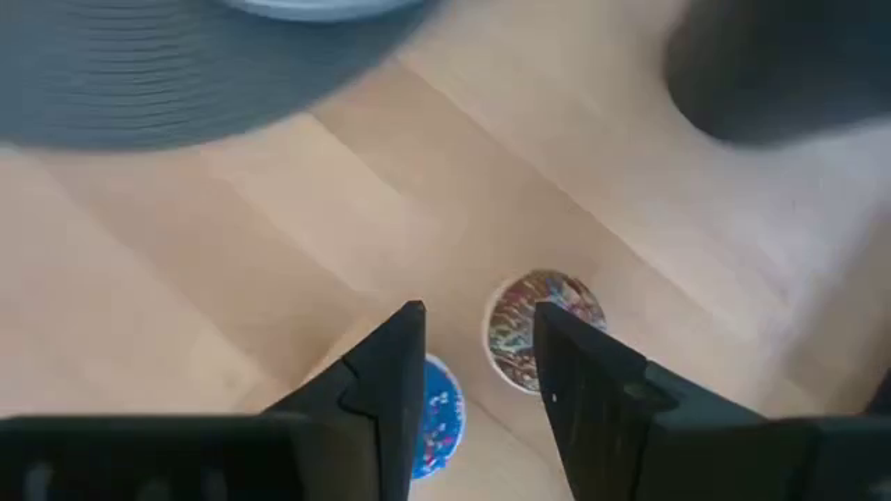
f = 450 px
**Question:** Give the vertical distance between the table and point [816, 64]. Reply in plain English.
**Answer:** Relative to the table, the height of point [816, 64] is 5.8 centimetres.

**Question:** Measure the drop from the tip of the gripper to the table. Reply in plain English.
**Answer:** The tool tip's height over the table is 7.5 centimetres.

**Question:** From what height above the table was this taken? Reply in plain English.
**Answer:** The lens's height over the table is 18.6 centimetres.

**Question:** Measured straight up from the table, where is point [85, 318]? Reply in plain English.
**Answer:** Point [85, 318] is 0.0 centimetres above the table.

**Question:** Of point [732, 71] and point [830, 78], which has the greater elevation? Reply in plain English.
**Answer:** Of point [732, 71] and point [830, 78], point [830, 78] is higher.

